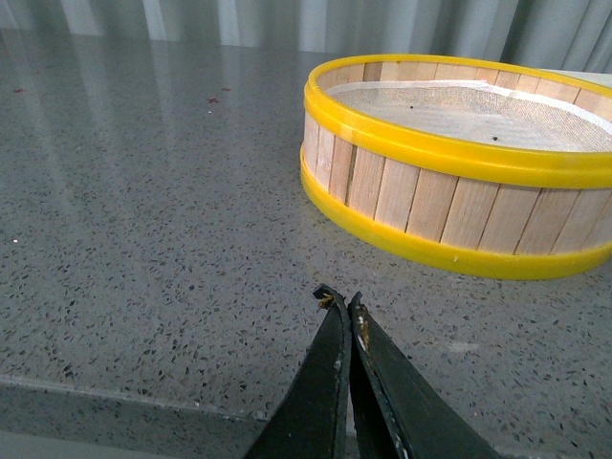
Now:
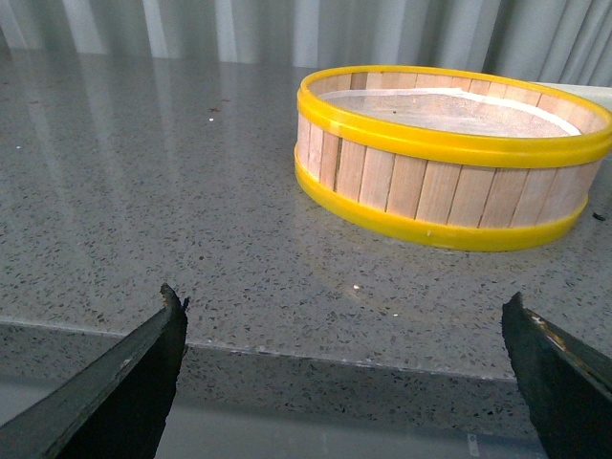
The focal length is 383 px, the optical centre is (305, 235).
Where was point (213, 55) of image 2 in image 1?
[214, 38]
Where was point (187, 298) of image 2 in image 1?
[173, 343]
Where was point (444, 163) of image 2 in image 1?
[479, 182]
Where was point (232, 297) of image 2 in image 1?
[226, 342]
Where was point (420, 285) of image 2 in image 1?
[447, 325]
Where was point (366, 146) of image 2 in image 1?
[385, 157]
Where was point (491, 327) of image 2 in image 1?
[535, 385]
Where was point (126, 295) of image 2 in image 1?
[101, 339]
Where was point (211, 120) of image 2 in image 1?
[210, 112]
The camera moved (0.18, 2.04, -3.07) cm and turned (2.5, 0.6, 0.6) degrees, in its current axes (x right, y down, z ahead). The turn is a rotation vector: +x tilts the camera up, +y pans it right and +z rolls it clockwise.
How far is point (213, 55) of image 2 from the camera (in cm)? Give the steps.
In image 1: (214, 38)
Lens distortion: small
Without the rotation = (214, 38) rotated by (-2.5, -0.6, -0.6) degrees = (210, 59)
Shift in y = 59 - 55 = 4 px, too small to triangulate
Depth by eye ~ 75.3 cm
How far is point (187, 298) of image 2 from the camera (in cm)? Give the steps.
In image 1: (173, 343)
Lens distortion: small
Without the rotation = (173, 343) rotated by (-2.5, -0.6, -0.6) degrees = (168, 363)
Shift in y = 363 - 298 = 65 px
Pixels from centre = 363 - 235 = 128 px
Depth = (focal length * move down - pixels from centre * move ahead) / shift = (383 * 2.04 - 128 * (-3.07)) / 65 = (781.32 - (-392.96)) / 65 = 1174.28 / 65 = 18.1 cm
